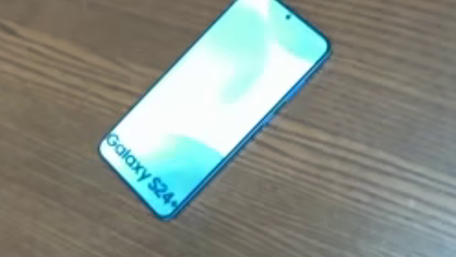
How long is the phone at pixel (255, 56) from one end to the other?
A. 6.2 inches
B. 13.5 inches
A. 6.2 inches
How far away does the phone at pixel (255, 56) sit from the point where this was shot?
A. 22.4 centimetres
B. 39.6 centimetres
B. 39.6 centimetres
